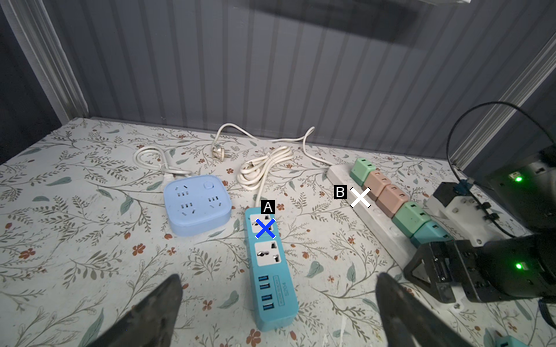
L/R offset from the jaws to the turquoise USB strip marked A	Left 1.8 centimetres.
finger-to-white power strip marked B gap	36.2 centimetres.
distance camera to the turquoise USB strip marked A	30.9 centimetres.
